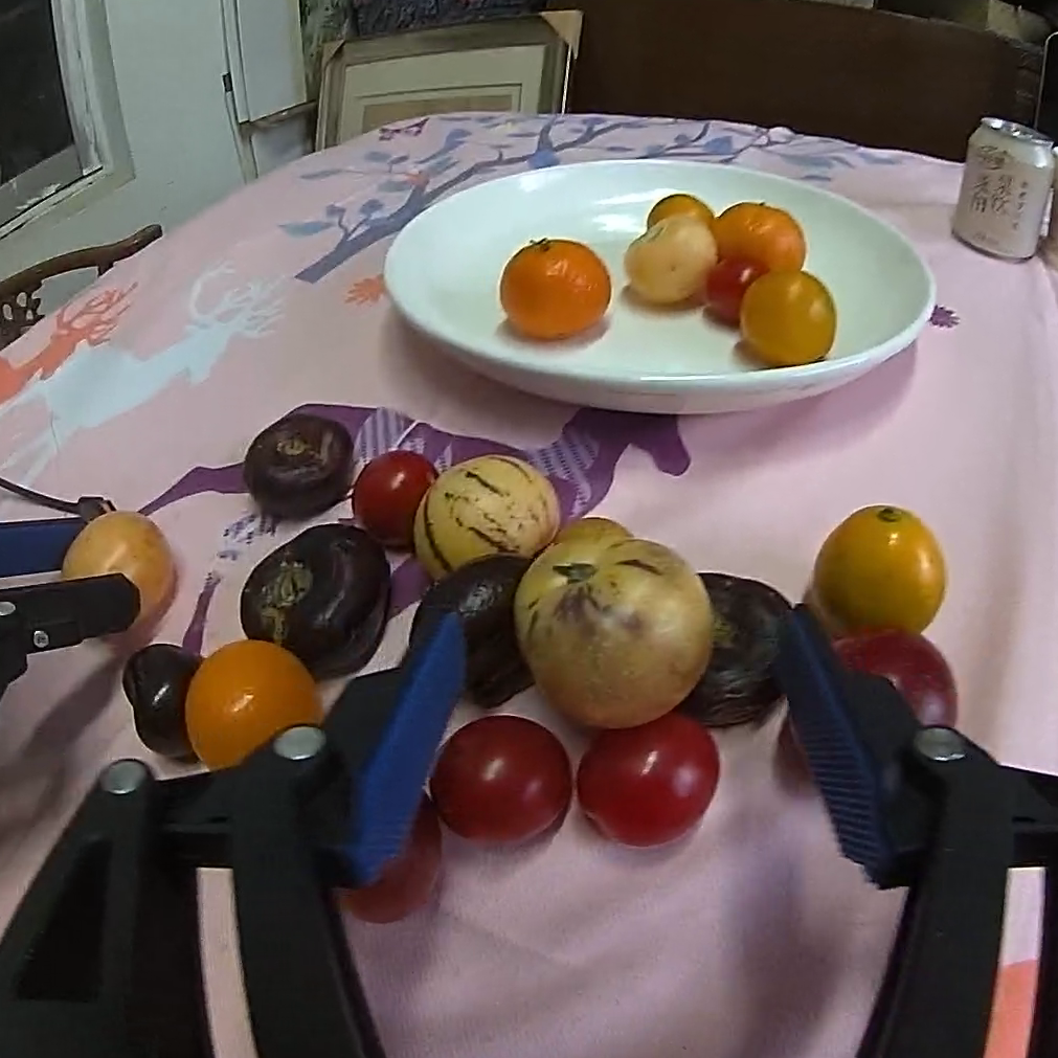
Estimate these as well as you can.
<question>Would you say the smooth orange near (553, 289) is wider than 2 cm?</question>
<answer>yes</answer>
<question>Can you see whether the similar fruit near (489, 507) or the smooth orange near (553, 289) is farther from the camera? Reply in plain English.</question>
<answer>The smooth orange is the more distant one.</answer>
<question>Distance between the smooth orange near (553, 289) and the similar fruit near (489, 507) please
In cm, please. Reply in plain English.</question>
<answer>About 11.4 cm, straight-line.</answer>
